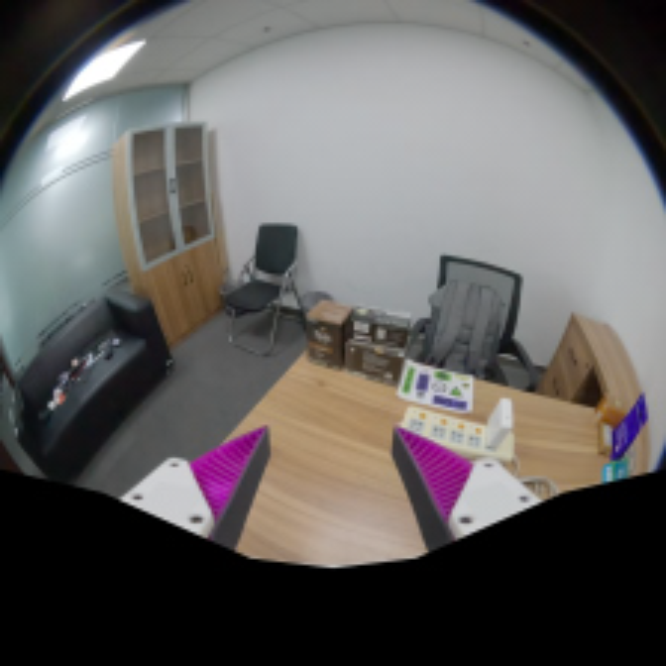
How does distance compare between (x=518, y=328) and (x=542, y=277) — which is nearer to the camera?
(x=542, y=277)

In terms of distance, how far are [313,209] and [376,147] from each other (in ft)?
2.034

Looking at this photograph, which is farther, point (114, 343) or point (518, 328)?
point (518, 328)

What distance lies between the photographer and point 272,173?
5.203ft

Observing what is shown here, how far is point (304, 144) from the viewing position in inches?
54.17

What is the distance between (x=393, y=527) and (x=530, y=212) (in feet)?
5.447

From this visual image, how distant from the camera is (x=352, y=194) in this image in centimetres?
149.4

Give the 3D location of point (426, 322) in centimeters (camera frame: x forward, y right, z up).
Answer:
(106.0, 39.6, 4.0)

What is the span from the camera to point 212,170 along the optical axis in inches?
65.19

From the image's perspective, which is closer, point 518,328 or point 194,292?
point 518,328

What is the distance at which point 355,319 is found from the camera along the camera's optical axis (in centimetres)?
57.9

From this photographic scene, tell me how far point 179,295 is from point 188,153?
114.1 cm

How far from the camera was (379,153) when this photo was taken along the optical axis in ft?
4.147

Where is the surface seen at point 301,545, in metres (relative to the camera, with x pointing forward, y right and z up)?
(0.320, -0.053, -0.358)

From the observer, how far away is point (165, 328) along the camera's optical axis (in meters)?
1.731

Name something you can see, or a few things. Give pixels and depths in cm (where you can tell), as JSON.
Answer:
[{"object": "wooden desk", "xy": [343, 447], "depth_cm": 49.1}, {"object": "black office chair", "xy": [509, 283], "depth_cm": 94.9}, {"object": "wooden cabinet", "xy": [173, 224], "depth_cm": 150.4}, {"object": "black sofa", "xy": [84, 373]}, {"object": "folding chair", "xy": [272, 283], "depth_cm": 189.4}]

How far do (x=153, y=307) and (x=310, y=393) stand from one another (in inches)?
51.96

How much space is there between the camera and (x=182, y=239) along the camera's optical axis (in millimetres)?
1635
